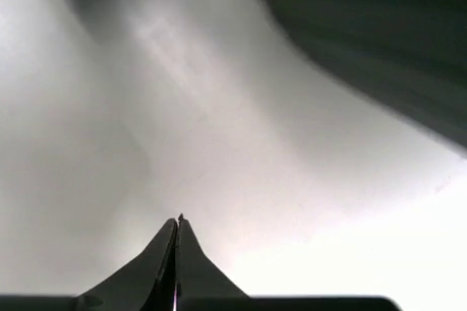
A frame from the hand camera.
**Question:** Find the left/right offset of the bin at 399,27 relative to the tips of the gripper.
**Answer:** My estimate is 5.3 centimeters right.

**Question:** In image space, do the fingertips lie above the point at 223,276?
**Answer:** Yes.

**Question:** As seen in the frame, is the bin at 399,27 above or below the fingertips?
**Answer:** The bin at 399,27 appears above the fingertips in the frame.

